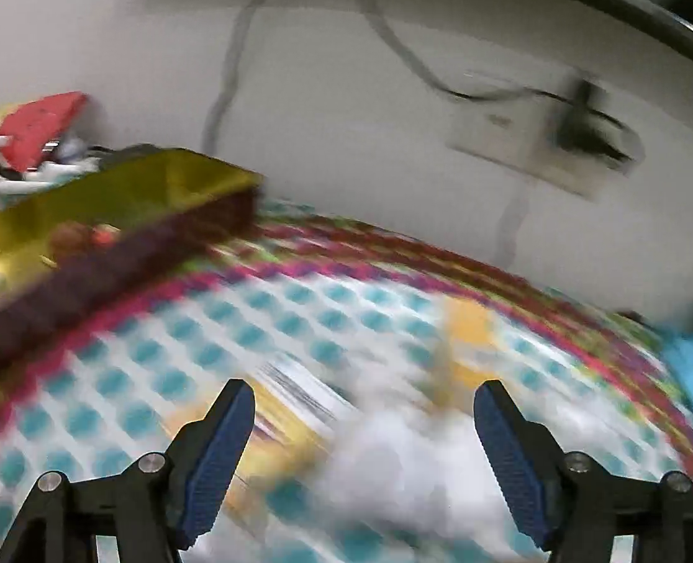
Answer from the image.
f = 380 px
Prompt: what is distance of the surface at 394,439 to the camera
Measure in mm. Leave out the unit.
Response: 149

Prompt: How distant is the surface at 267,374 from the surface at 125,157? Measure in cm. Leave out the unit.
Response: 43

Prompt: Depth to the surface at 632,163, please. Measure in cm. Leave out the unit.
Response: 31

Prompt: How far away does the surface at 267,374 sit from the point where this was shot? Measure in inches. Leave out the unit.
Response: 8

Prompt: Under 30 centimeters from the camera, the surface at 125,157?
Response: no

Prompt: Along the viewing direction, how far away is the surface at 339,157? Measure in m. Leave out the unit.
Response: 0.43

